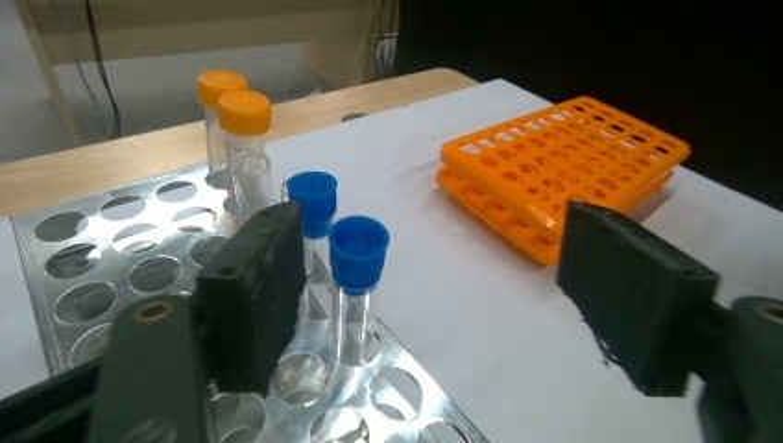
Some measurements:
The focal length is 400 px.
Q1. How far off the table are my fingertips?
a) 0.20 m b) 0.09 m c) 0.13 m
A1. c

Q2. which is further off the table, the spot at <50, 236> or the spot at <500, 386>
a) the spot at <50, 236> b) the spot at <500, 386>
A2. a

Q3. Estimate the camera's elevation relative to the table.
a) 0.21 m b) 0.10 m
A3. a

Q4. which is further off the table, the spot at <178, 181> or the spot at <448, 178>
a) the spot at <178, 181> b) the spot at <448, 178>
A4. a

